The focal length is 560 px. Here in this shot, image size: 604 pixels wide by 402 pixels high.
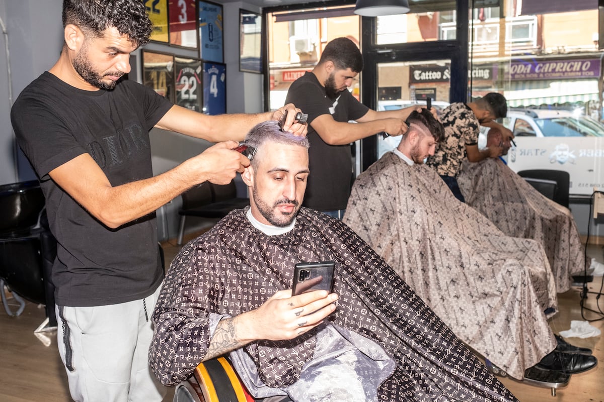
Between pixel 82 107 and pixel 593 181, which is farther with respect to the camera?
pixel 593 181

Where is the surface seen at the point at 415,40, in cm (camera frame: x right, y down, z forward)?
(122, -173, 597)

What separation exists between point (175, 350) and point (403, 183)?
1.72 meters

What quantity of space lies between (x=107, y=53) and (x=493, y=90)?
5055 millimetres

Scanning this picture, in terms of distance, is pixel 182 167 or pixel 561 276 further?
pixel 561 276

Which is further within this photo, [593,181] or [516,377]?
[593,181]

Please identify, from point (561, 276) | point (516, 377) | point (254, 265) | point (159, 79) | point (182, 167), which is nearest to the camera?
point (182, 167)

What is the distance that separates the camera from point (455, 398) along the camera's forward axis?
148cm

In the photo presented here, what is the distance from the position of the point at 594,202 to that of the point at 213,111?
410cm

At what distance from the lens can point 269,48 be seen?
267 inches

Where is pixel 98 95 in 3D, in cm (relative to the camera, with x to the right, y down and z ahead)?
(-53, -28, 146)

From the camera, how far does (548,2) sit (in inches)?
216

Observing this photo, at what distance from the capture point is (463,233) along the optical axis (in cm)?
277

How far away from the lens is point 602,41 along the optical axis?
17.3 ft

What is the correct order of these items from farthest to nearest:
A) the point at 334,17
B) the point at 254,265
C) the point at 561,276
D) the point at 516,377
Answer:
the point at 334,17, the point at 561,276, the point at 516,377, the point at 254,265

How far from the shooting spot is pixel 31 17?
384 centimetres

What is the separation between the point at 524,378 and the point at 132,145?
2.10m

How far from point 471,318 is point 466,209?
700 millimetres

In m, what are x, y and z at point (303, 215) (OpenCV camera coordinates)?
(0.00, 0.05, 1.81)

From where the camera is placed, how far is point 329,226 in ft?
6.01

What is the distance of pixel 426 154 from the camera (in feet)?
9.37

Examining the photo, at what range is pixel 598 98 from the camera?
5309mm

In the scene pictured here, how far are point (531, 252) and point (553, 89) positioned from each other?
3.31 meters
